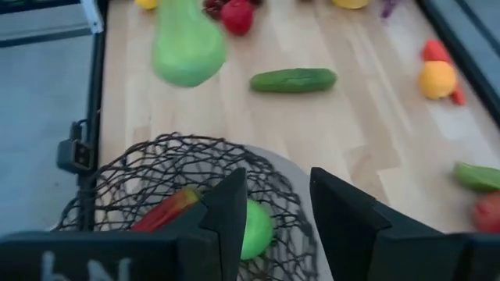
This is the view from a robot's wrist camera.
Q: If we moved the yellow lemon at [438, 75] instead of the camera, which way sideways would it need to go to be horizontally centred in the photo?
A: Left
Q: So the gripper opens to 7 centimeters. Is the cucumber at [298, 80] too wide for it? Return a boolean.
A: False
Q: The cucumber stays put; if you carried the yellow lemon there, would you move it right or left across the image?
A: Left
